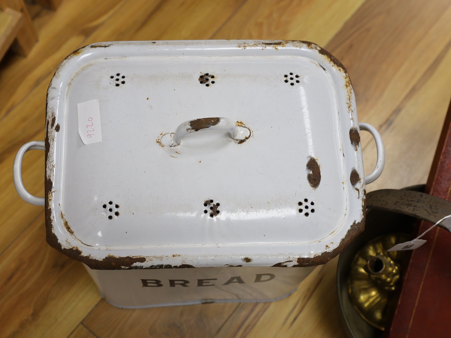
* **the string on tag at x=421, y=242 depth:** 67 centimeters
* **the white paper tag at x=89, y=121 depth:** 63 centimeters
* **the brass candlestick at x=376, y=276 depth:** 76 centimeters
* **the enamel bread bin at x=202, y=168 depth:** 62 centimeters
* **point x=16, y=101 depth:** 95 centimeters
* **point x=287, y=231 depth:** 61 centimeters
